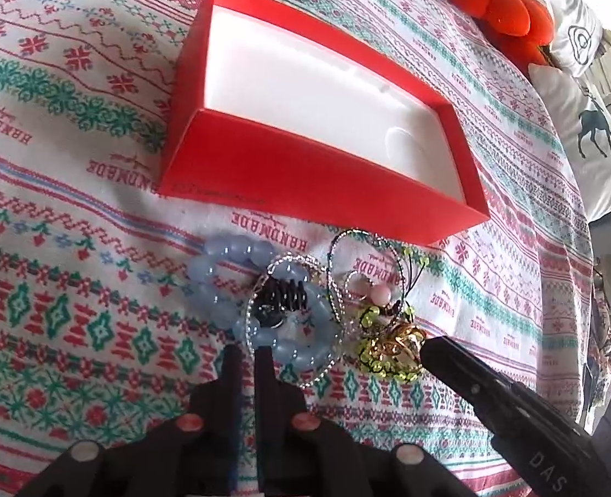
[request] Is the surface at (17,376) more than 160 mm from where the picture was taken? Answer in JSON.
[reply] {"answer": false}
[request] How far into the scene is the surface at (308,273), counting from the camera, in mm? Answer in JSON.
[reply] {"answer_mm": 166}
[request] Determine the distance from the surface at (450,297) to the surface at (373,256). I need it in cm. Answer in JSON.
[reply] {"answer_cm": 8.9}
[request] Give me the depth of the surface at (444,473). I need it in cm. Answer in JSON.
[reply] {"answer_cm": 6.0}
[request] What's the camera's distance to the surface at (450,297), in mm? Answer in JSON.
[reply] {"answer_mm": 233}
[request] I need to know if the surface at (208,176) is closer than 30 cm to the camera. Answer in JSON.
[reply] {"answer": true}
